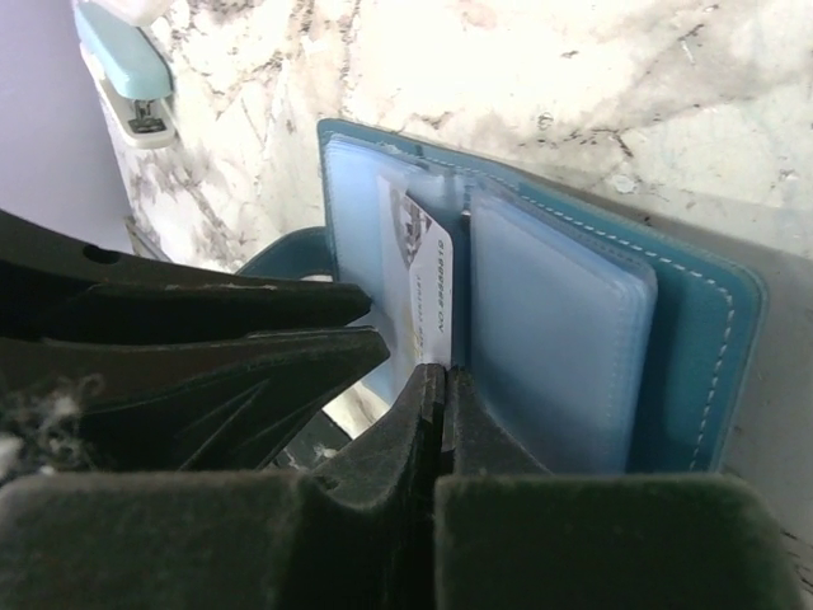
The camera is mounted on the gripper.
how much distance between gripper fingers and the card holder at 709,291 Answer: 8.2 centimetres.
